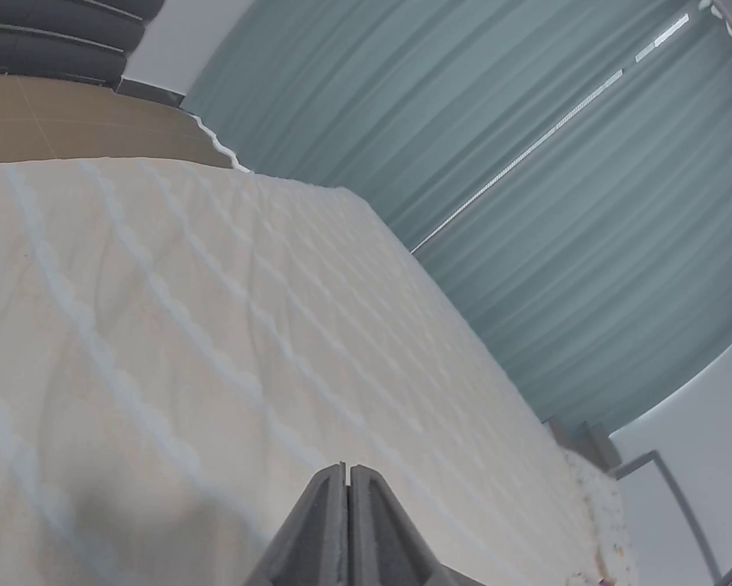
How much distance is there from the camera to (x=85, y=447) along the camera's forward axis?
107mm

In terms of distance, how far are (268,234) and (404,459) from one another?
1.152ft

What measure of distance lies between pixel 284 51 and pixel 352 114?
0.593 metres

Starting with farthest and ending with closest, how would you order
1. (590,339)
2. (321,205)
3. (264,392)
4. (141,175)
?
(590,339) > (321,205) > (141,175) > (264,392)

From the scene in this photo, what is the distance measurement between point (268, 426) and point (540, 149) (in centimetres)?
157.2

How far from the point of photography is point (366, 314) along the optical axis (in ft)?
1.630

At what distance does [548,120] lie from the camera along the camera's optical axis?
119.9 centimetres

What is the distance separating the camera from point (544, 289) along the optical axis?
1.411 m

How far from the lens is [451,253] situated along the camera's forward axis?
1.473 meters

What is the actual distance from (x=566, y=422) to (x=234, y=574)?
2095 mm

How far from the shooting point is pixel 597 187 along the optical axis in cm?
121.1

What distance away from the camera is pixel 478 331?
1547 millimetres

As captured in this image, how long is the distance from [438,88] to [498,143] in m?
0.390

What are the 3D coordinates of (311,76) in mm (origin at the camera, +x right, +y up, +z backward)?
(-278, 1182, -1421)

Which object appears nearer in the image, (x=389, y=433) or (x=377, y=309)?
(x=389, y=433)

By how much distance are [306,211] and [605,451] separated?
2023mm

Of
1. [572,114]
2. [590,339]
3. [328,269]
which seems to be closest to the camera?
[328,269]

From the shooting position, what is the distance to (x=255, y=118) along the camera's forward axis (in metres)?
1.563

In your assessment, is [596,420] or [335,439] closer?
[335,439]

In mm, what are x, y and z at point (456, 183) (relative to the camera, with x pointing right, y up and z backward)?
(438, 527, -1389)

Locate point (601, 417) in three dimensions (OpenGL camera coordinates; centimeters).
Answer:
(150.4, -75.0, -151.8)

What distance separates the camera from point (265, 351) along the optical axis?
0.266 m

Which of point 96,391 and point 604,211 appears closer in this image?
point 96,391
